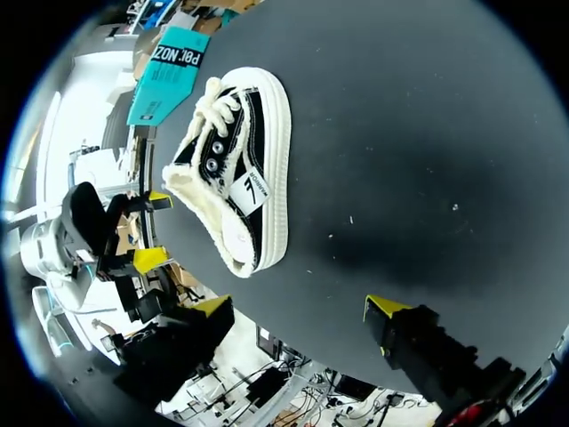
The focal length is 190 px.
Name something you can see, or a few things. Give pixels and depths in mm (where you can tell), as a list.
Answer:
- sneaker (240,169): 161 mm
- teal shoebox (173,67)

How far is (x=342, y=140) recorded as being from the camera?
160mm

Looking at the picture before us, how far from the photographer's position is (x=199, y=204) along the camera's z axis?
0.641ft

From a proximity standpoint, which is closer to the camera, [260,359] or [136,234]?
[136,234]

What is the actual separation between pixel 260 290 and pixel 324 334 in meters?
0.112

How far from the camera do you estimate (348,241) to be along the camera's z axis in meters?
0.175

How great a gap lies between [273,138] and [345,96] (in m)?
0.086

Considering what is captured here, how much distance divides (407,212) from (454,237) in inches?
1.98

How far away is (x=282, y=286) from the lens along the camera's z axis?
0.235 metres

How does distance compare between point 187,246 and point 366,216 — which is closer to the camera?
point 366,216

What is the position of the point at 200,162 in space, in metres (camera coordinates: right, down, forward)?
(-0.077, -0.052, 0.129)

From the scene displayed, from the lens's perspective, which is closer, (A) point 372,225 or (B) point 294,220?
(A) point 372,225

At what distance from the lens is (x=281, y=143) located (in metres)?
0.180

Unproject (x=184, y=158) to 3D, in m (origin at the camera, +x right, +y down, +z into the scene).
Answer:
(-0.095, -0.058, 0.130)

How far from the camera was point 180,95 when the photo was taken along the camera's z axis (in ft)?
1.041

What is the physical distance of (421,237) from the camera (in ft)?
0.439

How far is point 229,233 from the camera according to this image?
0.698 feet

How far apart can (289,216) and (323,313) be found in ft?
0.399
